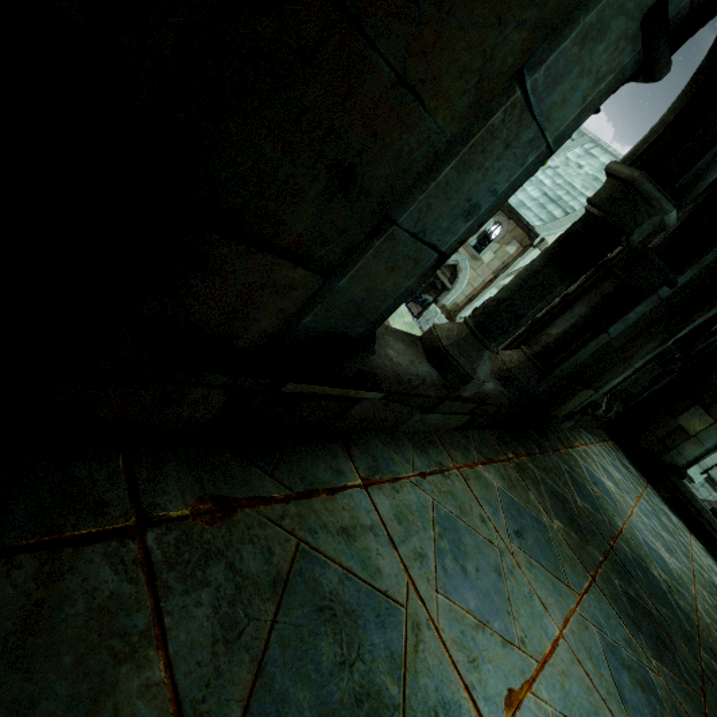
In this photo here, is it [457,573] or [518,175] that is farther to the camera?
[457,573]

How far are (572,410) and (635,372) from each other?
137 cm

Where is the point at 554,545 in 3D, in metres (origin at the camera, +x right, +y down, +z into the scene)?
(1.21, 1.14, 2.63)

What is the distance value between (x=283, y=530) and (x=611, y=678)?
1873mm

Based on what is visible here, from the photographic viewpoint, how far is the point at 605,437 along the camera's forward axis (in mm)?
7243

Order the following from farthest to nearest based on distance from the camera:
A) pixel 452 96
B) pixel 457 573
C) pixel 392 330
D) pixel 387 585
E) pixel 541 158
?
pixel 392 330 > pixel 457 573 > pixel 387 585 > pixel 541 158 > pixel 452 96

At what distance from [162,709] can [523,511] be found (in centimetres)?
227

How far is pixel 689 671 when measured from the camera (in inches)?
108

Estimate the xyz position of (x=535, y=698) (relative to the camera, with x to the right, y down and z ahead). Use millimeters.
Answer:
(650, 1227, 1585)

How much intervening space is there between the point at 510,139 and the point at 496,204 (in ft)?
0.62

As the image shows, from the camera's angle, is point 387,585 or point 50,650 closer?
point 50,650

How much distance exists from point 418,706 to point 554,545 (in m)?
1.74

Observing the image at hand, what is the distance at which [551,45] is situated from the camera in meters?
0.79

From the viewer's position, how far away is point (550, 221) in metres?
20.0

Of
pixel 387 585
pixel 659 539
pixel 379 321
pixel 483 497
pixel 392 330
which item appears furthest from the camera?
pixel 659 539

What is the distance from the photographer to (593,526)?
3418mm

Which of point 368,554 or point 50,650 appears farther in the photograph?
point 368,554

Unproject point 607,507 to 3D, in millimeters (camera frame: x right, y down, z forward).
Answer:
(2437, 1440, 4114)

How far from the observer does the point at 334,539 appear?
1.44 m

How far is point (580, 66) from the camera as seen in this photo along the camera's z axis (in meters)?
0.86

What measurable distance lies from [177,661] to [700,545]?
27.2 ft

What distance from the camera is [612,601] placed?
2.66 meters

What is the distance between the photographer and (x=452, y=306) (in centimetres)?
2230
